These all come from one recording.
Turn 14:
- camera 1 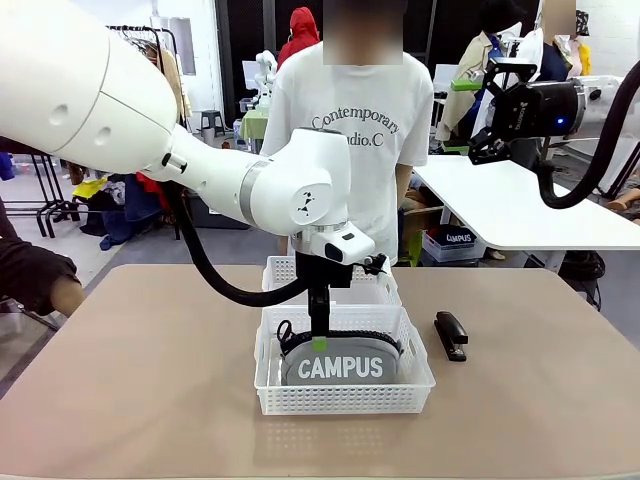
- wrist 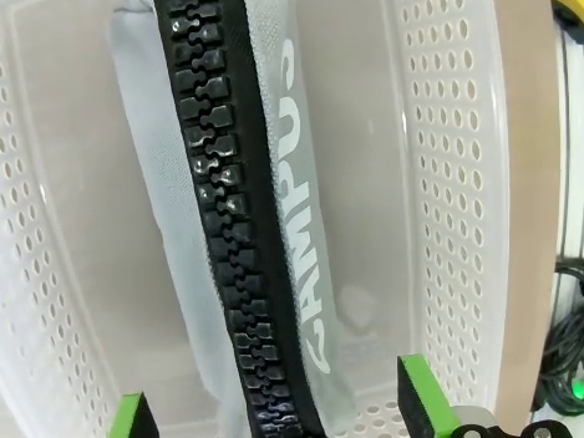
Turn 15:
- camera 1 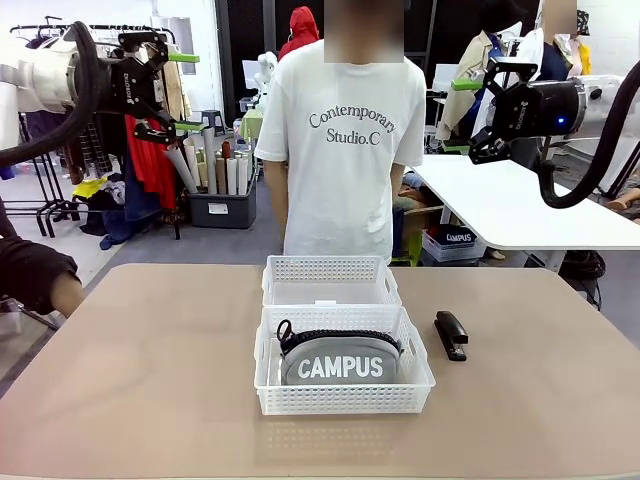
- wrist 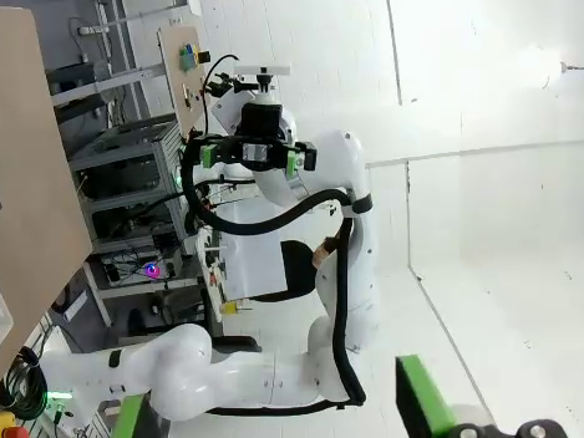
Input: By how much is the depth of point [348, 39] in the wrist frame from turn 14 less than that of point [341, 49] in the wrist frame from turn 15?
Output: 326 cm.
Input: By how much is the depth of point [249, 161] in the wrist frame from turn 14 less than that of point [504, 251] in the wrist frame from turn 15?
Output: 394 cm.
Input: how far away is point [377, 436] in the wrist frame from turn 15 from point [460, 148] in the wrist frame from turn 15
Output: 248 cm.
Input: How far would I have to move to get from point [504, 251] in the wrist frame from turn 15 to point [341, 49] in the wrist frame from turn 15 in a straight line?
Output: 242 cm.
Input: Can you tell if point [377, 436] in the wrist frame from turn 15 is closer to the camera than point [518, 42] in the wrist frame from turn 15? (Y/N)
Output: Y.
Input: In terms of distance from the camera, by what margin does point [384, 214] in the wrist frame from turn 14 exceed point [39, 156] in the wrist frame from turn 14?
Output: 4 cm.
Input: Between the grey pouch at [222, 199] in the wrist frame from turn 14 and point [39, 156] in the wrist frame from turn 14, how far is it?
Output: 12 cm.
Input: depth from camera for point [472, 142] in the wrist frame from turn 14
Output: 17 cm.
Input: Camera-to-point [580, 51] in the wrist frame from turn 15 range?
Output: 335 cm.
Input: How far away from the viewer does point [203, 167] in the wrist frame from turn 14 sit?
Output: 13 cm.
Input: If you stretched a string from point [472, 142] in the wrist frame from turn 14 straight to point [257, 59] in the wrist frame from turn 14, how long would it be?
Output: 10 cm.
